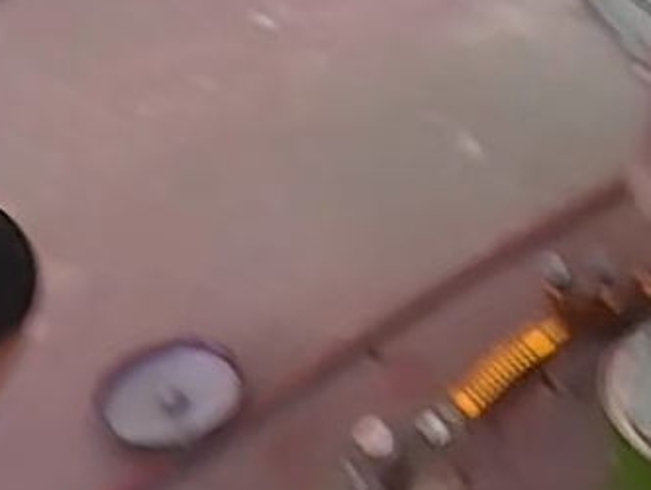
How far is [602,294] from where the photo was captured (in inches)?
27.71

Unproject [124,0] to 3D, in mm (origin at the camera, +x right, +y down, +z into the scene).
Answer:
(-275, -334, 1548)

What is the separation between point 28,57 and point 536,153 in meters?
0.721

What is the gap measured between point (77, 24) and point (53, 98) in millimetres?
166

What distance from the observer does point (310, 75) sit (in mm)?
1313

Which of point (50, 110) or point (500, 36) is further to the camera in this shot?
point (50, 110)

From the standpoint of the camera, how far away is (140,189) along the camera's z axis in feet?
4.076

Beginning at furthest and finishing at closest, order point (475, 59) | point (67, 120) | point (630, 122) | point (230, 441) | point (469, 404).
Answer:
point (67, 120), point (475, 59), point (630, 122), point (230, 441), point (469, 404)

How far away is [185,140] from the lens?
1.276m

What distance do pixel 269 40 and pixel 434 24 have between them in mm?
219

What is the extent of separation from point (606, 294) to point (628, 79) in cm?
48.0

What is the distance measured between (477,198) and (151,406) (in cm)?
41.3

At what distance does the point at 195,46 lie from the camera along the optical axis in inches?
55.15

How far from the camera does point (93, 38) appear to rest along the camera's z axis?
1.462 meters

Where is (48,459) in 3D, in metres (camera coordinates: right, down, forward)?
(-0.193, 0.149, 0.823)

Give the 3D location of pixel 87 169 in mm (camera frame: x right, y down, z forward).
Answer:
(-265, -85, 1283)

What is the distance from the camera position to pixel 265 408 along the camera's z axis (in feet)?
2.710

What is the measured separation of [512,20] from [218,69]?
351 mm

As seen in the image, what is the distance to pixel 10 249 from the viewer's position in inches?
25.27

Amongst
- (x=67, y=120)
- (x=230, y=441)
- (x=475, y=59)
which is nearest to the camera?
(x=230, y=441)

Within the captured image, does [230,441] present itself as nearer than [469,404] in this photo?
No

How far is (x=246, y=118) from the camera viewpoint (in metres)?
1.267

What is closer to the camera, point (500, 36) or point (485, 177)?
point (485, 177)
